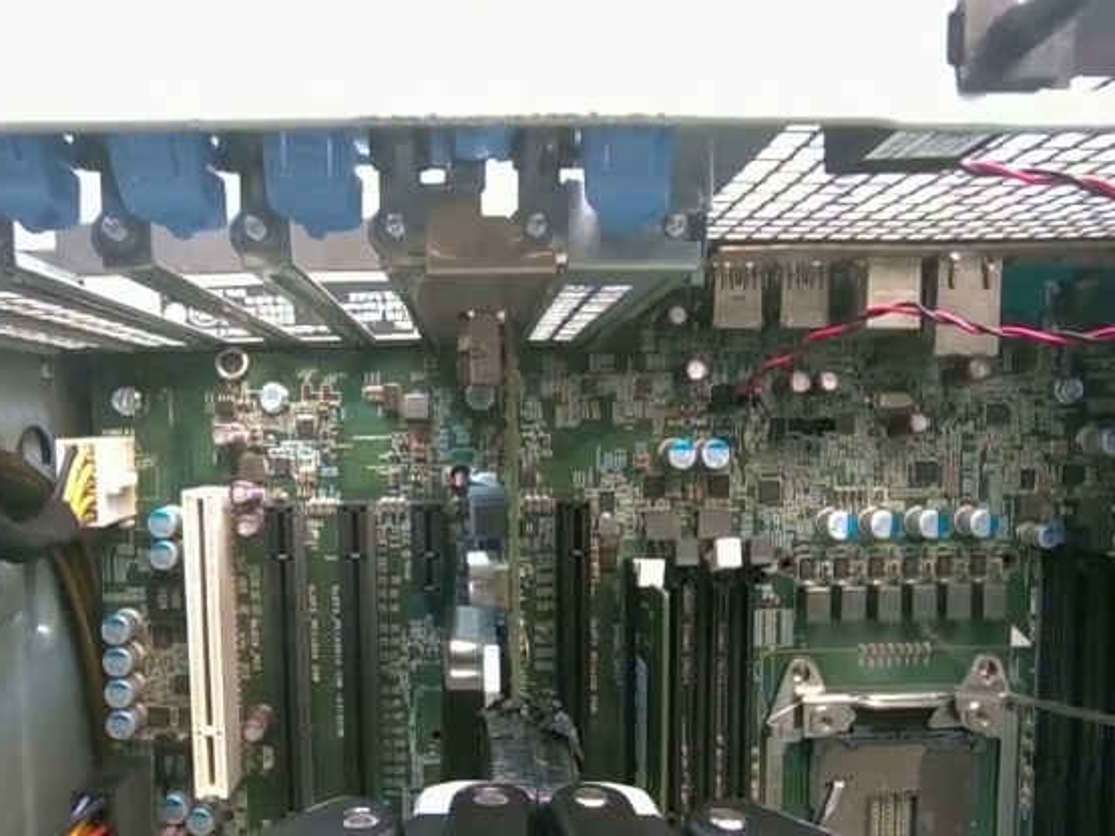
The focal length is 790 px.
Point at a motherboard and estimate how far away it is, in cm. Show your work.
Pixel: (762, 583)
Opposite edges: (103, 562), (1037, 600)
Size in pixels = √((1037 - 103)² + (600 - 562)²) = 935 px
True size ≈ 27.3 cm
Depth = focal length × true size / size in pixels = 790 × 27.3 / 935 = 23.1 cm
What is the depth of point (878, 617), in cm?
22.6
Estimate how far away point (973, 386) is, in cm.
22.7
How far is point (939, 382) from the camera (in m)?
0.227
